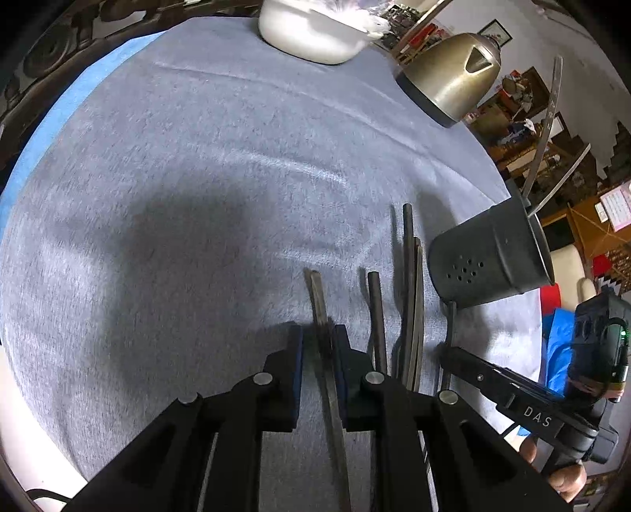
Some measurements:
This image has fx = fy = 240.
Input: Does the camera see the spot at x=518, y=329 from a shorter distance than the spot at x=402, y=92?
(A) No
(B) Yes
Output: B
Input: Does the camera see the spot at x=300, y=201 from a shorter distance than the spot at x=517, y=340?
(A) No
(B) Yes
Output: B
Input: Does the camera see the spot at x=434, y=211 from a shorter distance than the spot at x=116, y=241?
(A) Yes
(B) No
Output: B
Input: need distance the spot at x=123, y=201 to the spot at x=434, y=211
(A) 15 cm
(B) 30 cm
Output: B
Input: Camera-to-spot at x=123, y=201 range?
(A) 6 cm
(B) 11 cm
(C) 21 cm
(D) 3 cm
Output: B
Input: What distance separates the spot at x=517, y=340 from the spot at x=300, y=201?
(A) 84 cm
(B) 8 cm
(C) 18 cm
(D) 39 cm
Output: D
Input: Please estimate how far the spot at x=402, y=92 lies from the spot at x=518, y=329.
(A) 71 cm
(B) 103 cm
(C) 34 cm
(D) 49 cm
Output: D
